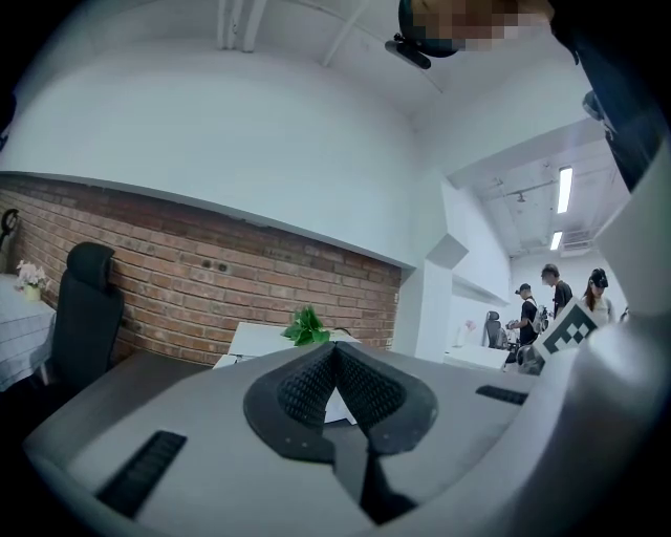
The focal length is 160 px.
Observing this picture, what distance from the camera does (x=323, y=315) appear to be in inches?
31.49

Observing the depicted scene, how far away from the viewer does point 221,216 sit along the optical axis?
1.982 feet

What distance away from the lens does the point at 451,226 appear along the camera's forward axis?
889 millimetres

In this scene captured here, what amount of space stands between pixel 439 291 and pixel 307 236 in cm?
98.7

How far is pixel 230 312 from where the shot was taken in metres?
0.60

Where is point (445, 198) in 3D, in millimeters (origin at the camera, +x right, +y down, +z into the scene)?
(755, -467, 907)

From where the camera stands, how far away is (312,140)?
699mm

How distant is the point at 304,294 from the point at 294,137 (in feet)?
2.60

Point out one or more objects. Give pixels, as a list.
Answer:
- brick wall [156, 274]
- black chair [85, 315]

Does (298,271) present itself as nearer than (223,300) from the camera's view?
No

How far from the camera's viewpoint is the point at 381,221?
860 mm

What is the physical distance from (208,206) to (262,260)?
327 mm

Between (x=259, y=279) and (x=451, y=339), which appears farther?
(x=451, y=339)

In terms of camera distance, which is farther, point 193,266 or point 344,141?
point 344,141

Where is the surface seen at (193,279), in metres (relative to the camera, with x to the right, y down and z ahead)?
(-0.594, 0.053, 0.534)

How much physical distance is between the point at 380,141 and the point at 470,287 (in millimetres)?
2040

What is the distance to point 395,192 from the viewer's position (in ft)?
3.15

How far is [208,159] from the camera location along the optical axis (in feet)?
1.53
